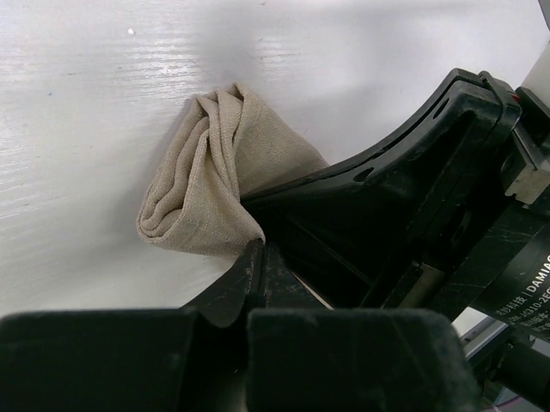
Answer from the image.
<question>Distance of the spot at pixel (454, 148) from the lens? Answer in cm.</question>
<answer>I'd estimate 10.3 centimetres.</answer>
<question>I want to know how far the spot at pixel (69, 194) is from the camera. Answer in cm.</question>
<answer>Estimated at 14.2 centimetres.</answer>
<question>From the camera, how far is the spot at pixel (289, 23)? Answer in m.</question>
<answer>It's roughly 0.177 metres from the lens.</answer>
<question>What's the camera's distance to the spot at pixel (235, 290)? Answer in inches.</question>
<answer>It's roughly 3.5 inches from the lens.</answer>
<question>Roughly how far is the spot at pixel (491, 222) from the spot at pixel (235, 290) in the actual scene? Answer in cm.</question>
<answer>Roughly 7.7 centimetres.</answer>
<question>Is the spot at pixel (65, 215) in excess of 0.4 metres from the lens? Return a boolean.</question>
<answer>False</answer>
